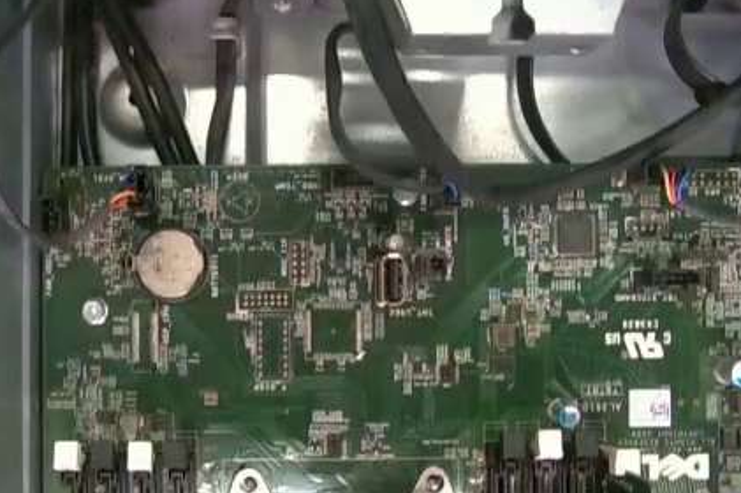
> For the log: distance between the round silver battery at pixel <166, 263> and the green board at pixel <442, 324>? A rough figure will do. Answer in a sentence.
The distance from the round silver battery at pixel <166, 263> to the green board at pixel <442, 324> is 3 inches.
